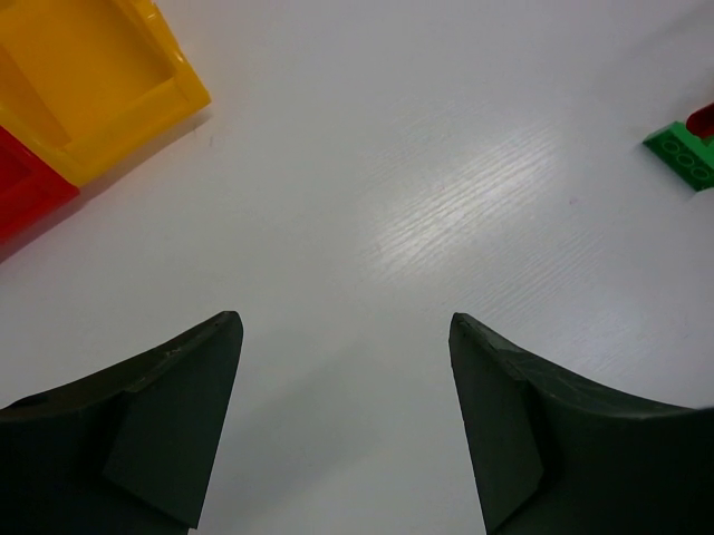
Depth reading at point (x=401, y=49), in inches?
=> 13.9 in
Point (x=172, y=176) and point (x=185, y=487): distance, in inches?
=> 11.4 in
camera to point (x=172, y=176) distance pls
Answer in inches.
=> 13.5 in
Quick one: depth of point (x=185, y=487), in inches?
=> 4.1 in
Which is farther out, point (x=530, y=38) or point (x=518, y=359)?
=> point (x=530, y=38)
